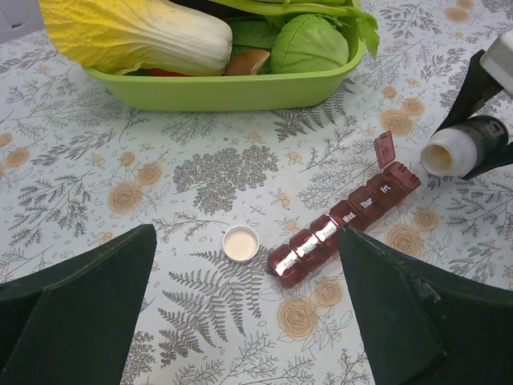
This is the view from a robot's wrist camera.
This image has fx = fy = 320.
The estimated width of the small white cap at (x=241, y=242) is 4.1 centimeters.
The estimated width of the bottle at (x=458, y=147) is 4.7 centimeters.
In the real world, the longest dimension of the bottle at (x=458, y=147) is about 8.9 centimeters.
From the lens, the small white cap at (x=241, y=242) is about 34.8 centimeters away.
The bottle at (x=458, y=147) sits 29.9 centimeters from the camera.
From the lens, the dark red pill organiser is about 31.9 centimeters away.
